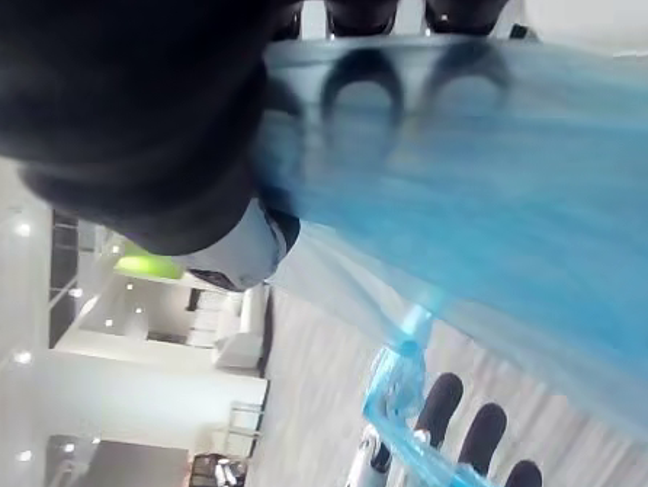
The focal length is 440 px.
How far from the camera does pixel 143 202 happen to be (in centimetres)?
6.3

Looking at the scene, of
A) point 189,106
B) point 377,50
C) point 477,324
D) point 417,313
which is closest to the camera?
point 189,106

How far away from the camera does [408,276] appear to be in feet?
0.33

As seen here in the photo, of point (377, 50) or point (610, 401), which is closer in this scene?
point (377, 50)

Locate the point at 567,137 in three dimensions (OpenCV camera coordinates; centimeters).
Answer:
(4.2, -1.9, 8.3)

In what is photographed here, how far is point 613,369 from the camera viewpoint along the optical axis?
0.329ft

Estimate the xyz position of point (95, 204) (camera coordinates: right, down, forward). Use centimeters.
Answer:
(-3.4, -0.6, 6.2)

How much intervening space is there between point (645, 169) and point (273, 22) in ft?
0.23

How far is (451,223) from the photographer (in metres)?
0.09

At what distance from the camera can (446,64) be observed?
80mm

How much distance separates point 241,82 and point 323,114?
1.08 inches

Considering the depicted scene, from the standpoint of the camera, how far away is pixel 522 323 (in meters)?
0.10

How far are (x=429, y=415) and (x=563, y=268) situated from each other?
0.16 m

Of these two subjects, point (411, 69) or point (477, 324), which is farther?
point (477, 324)

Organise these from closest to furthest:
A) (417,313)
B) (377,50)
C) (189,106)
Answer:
(189,106), (377,50), (417,313)

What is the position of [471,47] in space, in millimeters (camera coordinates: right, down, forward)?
(25, -34, 80)

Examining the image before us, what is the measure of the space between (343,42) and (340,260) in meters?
0.05

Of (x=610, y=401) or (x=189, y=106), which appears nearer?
(x=189, y=106)

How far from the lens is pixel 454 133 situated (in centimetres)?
8.3

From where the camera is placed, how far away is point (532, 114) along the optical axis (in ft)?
0.28

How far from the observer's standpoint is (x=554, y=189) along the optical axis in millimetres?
85

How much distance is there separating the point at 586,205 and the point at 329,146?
0.158 feet

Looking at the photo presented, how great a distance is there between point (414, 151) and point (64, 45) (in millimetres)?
60
